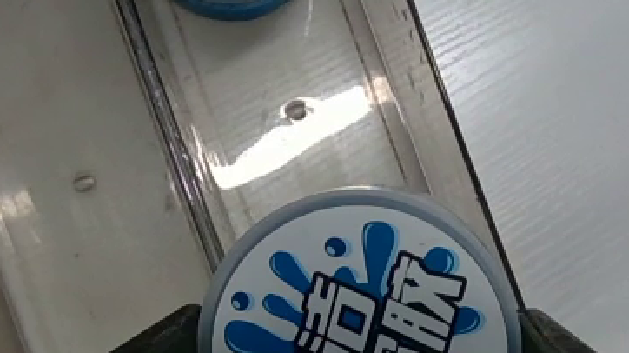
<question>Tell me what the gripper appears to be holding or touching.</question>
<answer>The gripper appears to be holding a round container with a white top and blue splash shapes.</answer>
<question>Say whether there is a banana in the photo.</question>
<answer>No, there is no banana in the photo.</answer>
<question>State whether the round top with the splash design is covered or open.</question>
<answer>It is covered, with its printed top in place.</answer>
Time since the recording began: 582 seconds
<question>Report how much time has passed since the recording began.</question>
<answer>582 seconds</answer>
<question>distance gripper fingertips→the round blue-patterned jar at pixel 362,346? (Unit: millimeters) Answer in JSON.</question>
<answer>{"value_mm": 20}</answer>
